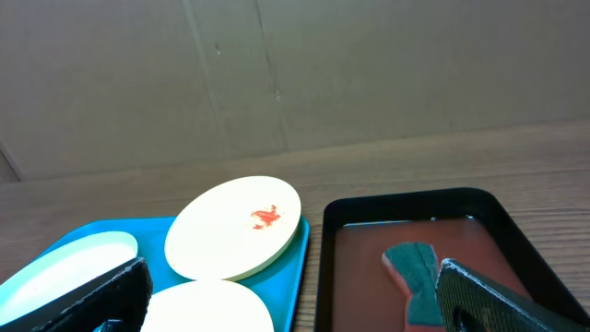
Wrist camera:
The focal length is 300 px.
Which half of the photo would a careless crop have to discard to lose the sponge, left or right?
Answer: Right.
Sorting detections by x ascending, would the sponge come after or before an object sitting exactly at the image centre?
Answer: After.
